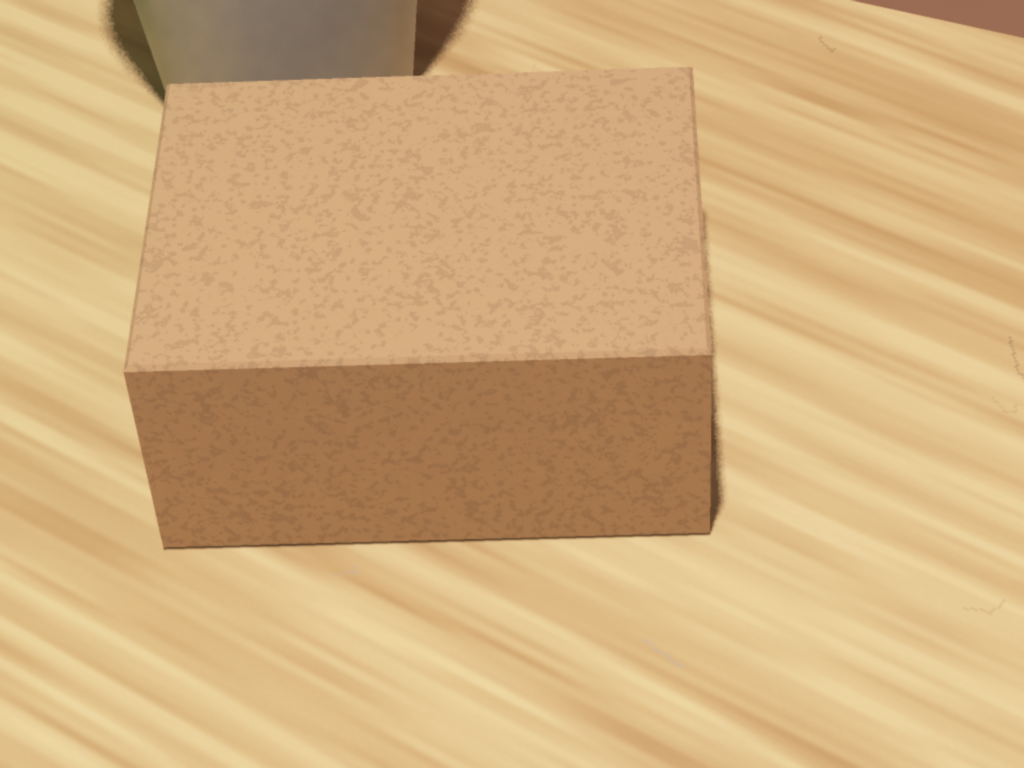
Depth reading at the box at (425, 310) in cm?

43.1 centimeters

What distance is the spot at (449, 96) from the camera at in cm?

46.9 centimeters

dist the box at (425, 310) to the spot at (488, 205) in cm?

2.7 centimeters

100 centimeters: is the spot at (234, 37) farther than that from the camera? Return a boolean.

False

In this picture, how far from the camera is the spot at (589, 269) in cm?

43.6 centimeters

